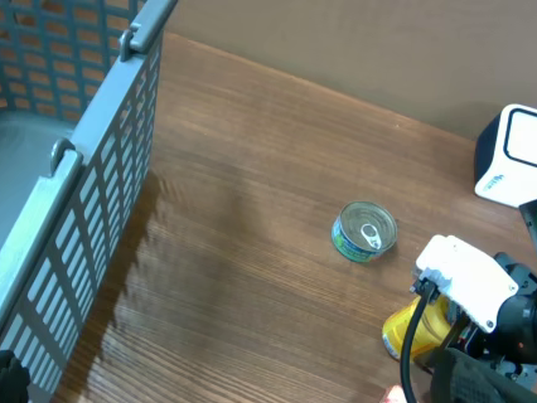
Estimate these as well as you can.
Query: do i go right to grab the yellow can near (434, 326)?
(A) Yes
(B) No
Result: A
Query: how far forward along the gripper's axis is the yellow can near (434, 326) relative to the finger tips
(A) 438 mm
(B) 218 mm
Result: B
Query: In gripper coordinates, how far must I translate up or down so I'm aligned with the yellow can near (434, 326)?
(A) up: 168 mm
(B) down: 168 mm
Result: B
